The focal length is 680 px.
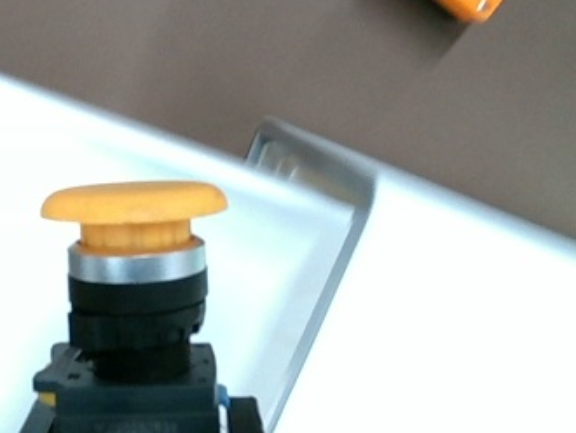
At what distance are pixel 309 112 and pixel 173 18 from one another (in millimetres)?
125

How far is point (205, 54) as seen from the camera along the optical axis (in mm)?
497

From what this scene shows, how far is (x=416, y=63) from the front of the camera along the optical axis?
20.63 inches

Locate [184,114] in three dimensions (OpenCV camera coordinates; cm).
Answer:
(-7.9, -7.8, 50.6)

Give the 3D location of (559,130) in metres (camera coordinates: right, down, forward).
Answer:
(0.209, -0.068, 0.558)

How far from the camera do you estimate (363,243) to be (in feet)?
0.813

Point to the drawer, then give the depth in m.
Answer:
[13, 217], 0.292 m

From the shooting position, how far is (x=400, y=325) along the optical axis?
259 mm

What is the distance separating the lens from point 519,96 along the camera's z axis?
0.545 metres

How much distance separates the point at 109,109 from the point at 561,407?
1.170 ft

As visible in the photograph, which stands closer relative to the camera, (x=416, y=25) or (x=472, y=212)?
(x=472, y=212)

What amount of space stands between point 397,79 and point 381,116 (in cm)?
3.0

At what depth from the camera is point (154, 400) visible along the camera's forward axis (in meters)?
0.137

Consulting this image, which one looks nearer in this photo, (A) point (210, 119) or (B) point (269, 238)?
(B) point (269, 238)

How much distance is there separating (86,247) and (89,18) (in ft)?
1.266

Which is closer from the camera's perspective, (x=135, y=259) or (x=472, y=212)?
(x=135, y=259)

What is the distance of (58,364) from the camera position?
144 millimetres

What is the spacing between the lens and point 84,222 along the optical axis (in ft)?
0.444
